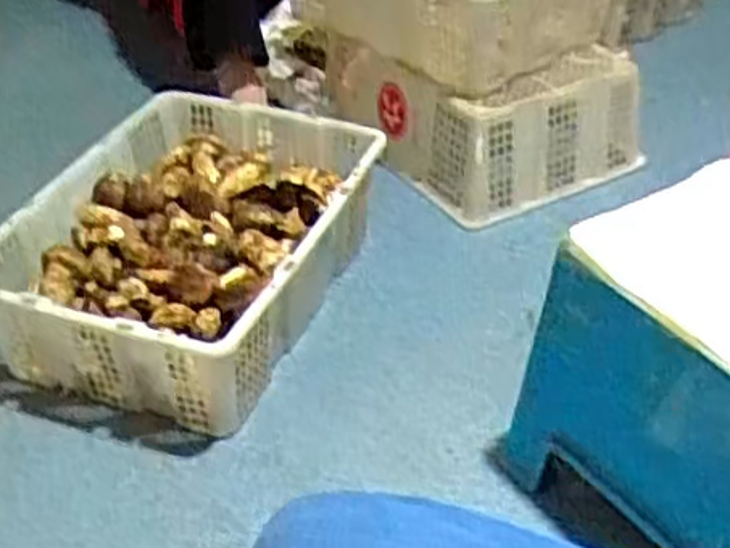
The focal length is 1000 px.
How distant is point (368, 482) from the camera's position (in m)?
1.08

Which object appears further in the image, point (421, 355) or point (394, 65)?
point (394, 65)

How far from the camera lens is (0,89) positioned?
1448 mm

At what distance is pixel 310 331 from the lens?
122.2cm

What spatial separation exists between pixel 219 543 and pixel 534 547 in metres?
0.63

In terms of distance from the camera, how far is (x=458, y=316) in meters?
1.27

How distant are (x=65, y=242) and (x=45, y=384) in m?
0.17

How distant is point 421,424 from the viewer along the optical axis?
1.13 m

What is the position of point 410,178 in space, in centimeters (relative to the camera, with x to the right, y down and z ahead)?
(6.5, -13.8, 143.3)

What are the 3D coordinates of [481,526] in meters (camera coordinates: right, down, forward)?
(0.050, 0.109, 0.429)

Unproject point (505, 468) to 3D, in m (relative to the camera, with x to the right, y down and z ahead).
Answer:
(0.150, 0.208, 1.063)

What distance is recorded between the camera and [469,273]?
1.35m

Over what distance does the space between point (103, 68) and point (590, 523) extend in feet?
3.52

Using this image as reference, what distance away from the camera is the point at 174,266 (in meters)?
1.16

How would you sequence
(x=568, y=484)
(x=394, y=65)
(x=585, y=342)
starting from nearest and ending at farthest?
(x=585, y=342) → (x=568, y=484) → (x=394, y=65)

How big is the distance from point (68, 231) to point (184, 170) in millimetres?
192

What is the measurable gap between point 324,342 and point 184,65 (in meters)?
0.81

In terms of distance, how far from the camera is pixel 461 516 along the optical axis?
0.43m

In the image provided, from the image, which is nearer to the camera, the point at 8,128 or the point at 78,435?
the point at 78,435

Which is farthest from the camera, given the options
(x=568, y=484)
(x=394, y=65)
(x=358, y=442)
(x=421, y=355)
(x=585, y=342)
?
(x=394, y=65)

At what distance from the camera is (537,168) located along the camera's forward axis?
4.757 feet

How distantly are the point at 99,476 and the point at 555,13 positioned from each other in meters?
0.92

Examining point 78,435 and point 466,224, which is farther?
point 466,224
